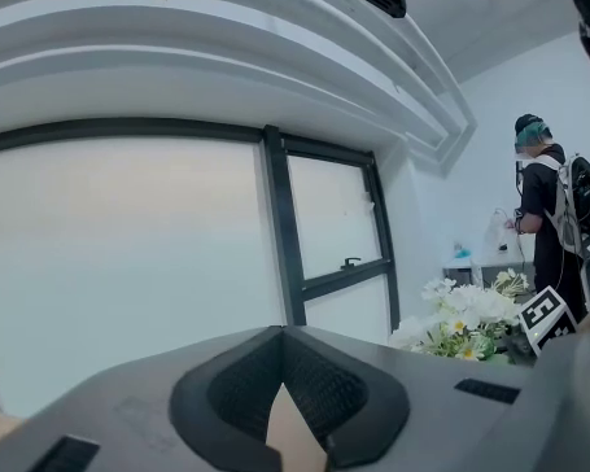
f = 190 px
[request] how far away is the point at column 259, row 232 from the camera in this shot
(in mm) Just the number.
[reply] 952
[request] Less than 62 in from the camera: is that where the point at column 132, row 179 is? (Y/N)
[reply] Y
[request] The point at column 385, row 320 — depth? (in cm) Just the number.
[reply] 140.7
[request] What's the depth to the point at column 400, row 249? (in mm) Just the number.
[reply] 1381
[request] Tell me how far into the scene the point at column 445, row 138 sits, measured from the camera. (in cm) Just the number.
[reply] 175.9
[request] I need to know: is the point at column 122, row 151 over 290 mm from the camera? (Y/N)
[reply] Y
